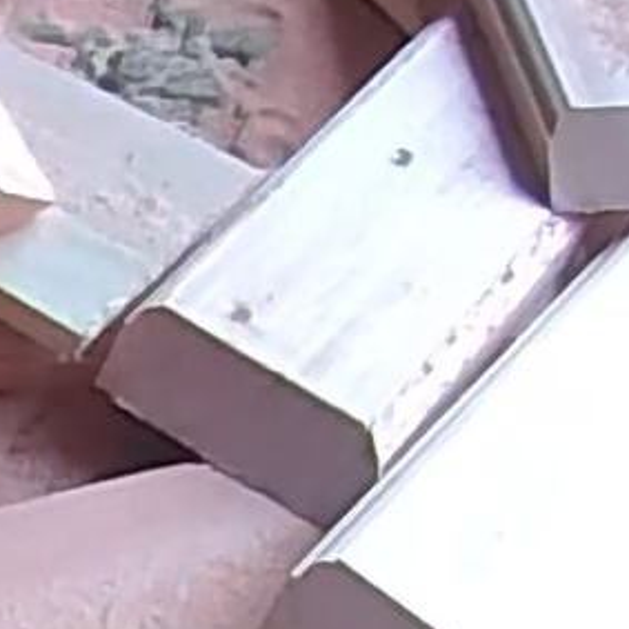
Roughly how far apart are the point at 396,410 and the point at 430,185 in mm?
113

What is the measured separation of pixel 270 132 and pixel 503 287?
0.184 meters

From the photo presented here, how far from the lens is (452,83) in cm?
67.1

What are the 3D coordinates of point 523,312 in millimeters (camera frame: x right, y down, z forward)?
(76, -1, 604)

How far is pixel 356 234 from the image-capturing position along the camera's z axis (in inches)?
24.15

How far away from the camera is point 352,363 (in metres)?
0.570

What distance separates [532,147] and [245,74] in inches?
7.36

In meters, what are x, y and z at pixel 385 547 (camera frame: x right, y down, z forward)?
(0.022, 0.073, 0.510)

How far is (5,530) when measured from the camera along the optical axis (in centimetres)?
55.1

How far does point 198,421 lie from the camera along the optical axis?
57.5 cm

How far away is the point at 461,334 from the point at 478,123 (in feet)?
0.359

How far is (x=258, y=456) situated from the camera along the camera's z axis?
567mm

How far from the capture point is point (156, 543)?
0.549m

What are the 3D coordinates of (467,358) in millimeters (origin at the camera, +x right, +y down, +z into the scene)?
(54, 16, 585)

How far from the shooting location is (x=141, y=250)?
60.3 centimetres

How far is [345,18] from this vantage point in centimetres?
78.7
